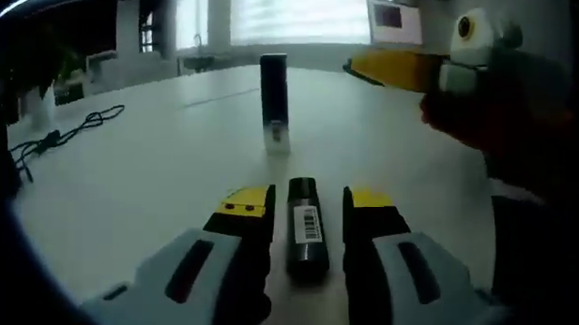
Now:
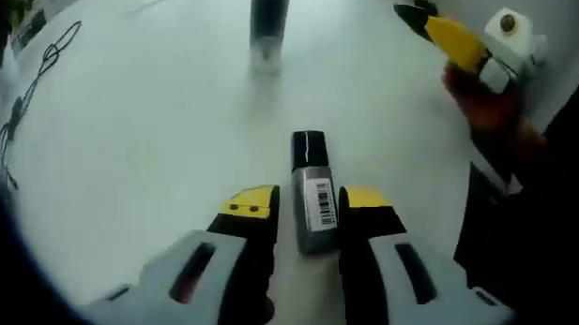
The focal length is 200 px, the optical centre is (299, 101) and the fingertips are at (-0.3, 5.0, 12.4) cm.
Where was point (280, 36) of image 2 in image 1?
[284, 120]
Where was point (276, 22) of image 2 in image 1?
[280, 109]
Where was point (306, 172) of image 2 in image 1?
[296, 203]
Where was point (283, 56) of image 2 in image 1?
[292, 136]
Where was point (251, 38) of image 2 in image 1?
[263, 126]
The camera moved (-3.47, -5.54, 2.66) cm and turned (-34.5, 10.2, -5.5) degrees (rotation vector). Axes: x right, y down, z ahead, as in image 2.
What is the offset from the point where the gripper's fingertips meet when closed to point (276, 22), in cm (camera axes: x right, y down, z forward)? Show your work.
Match in image 1: (280, 109)
Lens distortion: too large to triangulate
Estimated depth ≈ 15.3 cm
Right of the camera ≈ -1.9 cm
Down from the camera ≈ -6.4 cm
Offset = (right, down, depth) − fingertips = (-1.9, -6.4, 15.3) − (-0.3, 5.0, 12.4) = (-1.6, -11.4, 2.9) cm
Between the fingers? no
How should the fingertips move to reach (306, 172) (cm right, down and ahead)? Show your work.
Match in image 1: (296, 203)
Lens distortion: too large to triangulate
Estimated depth ≈ 12.2 cm
Right of the camera ≈ 0.5 cm
Down from the camera ≈ 4.5 cm
Offset = (right, down, depth) − fingertips = (0.5, 4.5, 12.2) − (-0.3, 5.0, 12.4) = (0.8, -0.5, -0.2) cm
Between the fingers? yes
